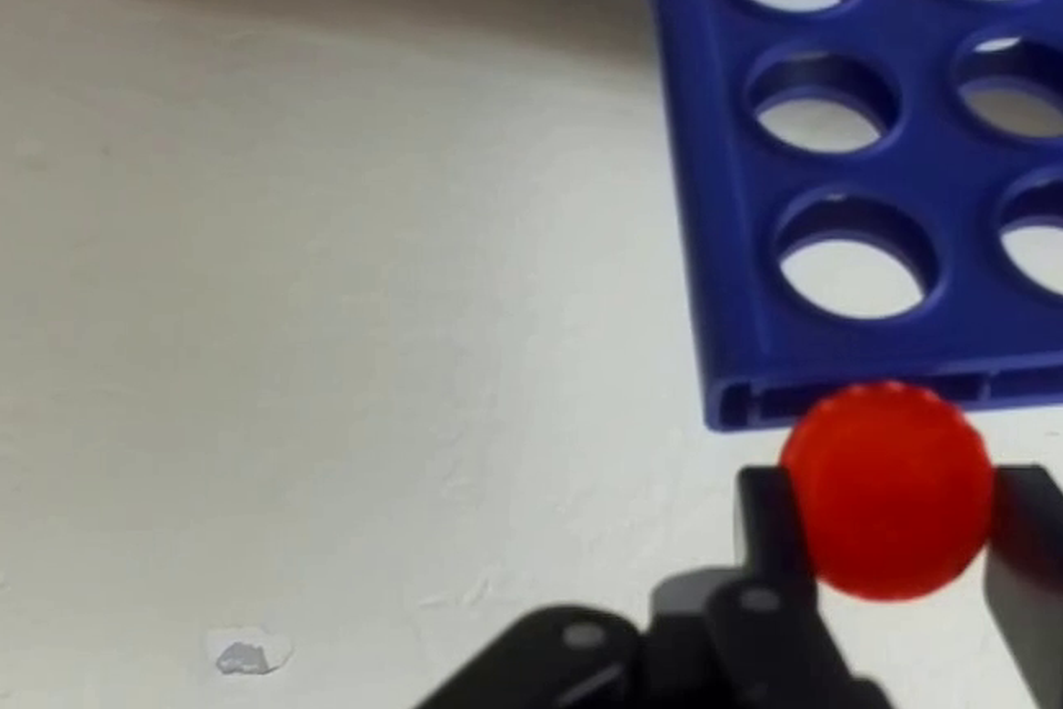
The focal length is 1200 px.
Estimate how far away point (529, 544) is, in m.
0.35
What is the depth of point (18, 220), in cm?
34.3
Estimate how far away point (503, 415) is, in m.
0.37
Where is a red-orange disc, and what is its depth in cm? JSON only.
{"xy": [883, 457], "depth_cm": 16.6}
